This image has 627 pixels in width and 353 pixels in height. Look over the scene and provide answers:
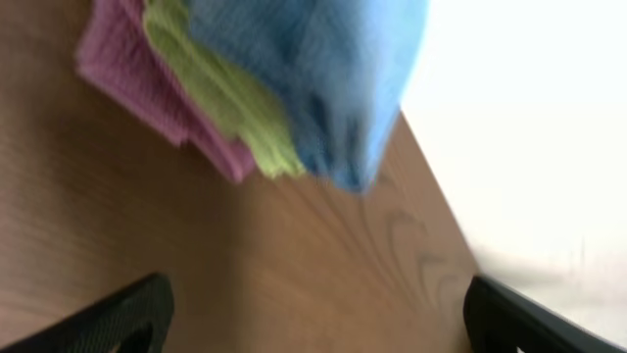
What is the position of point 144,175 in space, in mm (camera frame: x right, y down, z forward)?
(-88, -1, 163)

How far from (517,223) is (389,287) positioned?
245 mm

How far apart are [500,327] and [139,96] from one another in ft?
0.528

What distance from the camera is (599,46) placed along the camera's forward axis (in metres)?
0.238

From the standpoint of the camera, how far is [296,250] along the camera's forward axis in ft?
0.823

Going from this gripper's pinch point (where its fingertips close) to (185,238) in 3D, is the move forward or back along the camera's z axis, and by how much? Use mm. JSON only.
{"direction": "forward", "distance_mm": 87}

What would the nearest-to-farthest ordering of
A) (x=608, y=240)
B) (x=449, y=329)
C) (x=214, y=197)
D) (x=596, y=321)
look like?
(x=214, y=197), (x=608, y=240), (x=449, y=329), (x=596, y=321)

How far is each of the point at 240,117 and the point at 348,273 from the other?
21.6 cm

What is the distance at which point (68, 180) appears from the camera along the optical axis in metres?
0.140

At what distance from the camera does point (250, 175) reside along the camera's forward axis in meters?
0.212

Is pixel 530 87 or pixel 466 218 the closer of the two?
pixel 530 87

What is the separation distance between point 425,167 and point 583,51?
0.199 meters

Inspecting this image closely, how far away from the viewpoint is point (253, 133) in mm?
150

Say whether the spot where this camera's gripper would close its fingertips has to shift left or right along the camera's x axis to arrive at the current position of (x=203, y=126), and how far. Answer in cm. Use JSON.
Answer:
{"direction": "left", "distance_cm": 5.3}

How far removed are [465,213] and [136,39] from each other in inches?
19.64

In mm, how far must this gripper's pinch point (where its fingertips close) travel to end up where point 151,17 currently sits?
106

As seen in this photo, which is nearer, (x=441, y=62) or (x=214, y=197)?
(x=214, y=197)

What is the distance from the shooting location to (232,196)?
0.666 feet

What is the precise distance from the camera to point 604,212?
384 mm

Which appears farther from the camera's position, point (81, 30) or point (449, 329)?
point (449, 329)

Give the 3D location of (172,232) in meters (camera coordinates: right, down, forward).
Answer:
(-0.080, 0.031, 0.177)

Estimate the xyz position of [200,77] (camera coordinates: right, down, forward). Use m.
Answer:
(-0.045, -0.038, 0.122)

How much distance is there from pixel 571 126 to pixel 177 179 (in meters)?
0.350

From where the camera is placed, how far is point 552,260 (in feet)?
1.718

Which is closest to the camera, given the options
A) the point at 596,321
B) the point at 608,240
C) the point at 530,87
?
the point at 530,87

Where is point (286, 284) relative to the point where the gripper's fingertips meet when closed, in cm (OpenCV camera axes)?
(-2.2, 5.0, 15.2)

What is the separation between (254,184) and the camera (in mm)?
214
